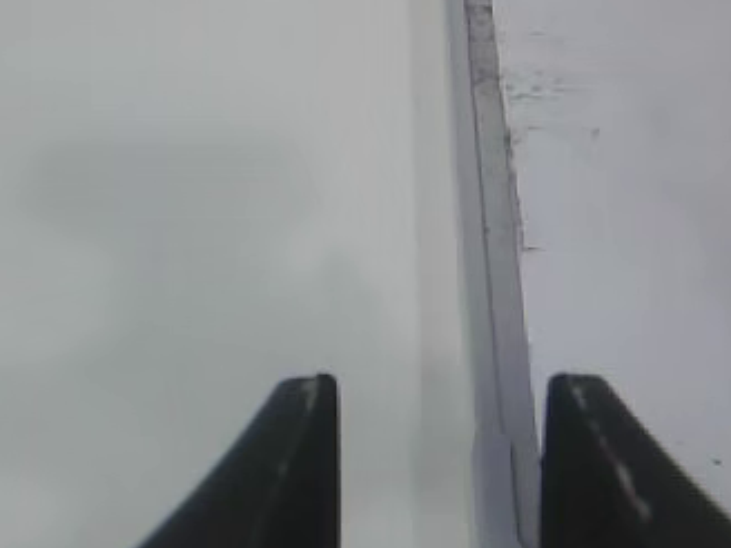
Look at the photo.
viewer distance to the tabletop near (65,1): 18 inches
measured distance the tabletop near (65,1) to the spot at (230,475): 15 inches
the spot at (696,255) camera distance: 14 inches
